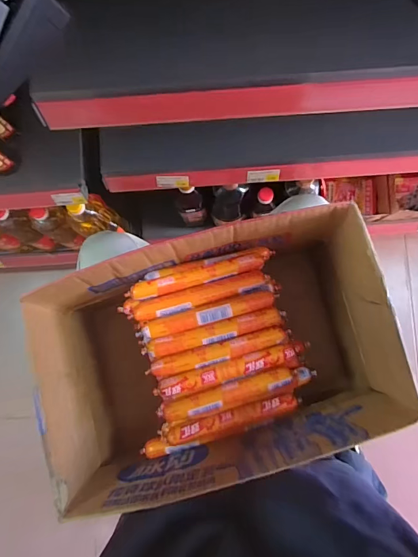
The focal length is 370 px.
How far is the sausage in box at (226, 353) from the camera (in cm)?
41.7
